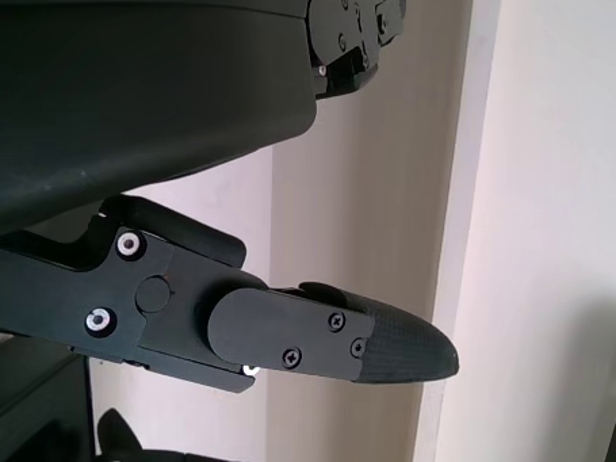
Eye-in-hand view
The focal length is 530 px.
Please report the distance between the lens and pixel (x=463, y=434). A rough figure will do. around 472 millimetres
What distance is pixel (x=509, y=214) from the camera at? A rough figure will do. around 426 millimetres
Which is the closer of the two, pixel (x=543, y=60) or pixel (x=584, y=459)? pixel (x=543, y=60)
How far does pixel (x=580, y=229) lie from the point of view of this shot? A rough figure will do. around 434 millimetres
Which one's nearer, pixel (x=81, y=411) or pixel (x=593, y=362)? pixel (x=81, y=411)
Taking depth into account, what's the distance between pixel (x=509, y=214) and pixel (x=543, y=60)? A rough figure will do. around 115 millimetres
